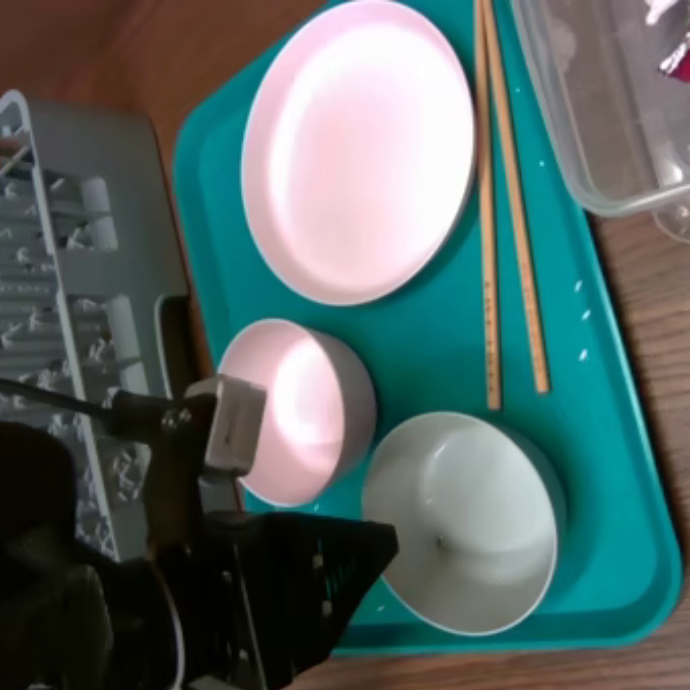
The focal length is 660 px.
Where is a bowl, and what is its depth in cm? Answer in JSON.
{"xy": [461, 486], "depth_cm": 39.7}
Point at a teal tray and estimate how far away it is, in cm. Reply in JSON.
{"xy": [412, 333], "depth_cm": 41.3}
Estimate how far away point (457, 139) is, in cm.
37.5
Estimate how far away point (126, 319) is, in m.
0.495
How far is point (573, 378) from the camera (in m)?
0.356
